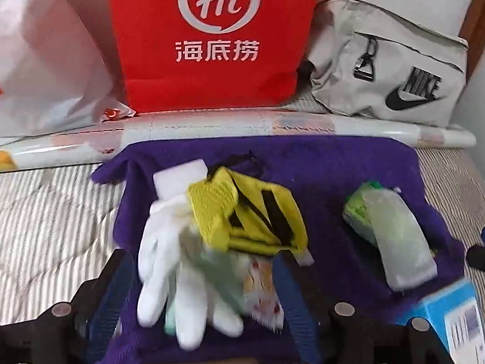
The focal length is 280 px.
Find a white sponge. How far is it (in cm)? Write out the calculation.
Location: (180, 179)
Opposite edges: (155, 188), (207, 171)
Size in pixels = √((207 - 155)² + (188 - 171)²) = 55 px
Real size ≈ 4.9 cm
Distance = focal length × real size / size in pixels = 280 × 4.9 / 55 = 24.9 cm
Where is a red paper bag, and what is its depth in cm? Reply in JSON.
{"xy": [212, 5], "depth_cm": 24.7}
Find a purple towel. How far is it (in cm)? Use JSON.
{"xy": [320, 177], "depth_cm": 29.6}
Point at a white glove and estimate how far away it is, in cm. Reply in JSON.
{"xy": [180, 277], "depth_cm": 18.2}
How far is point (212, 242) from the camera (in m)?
0.176
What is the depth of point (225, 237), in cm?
17.7
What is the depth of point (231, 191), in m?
0.198
